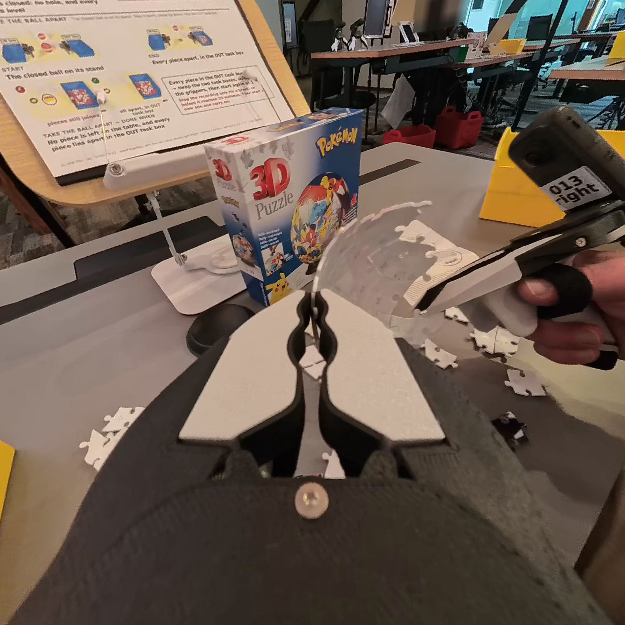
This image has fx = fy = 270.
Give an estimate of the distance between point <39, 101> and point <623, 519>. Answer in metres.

~0.620 m

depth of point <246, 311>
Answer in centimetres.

I'd say 35.1 cm.

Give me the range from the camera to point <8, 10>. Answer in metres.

It's roughly 0.256 m from the lens.

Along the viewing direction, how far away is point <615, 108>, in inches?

Somewhere near 96.6 in.

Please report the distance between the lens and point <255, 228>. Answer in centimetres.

Close to 28.4 cm.

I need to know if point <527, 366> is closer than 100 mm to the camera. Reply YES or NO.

NO.

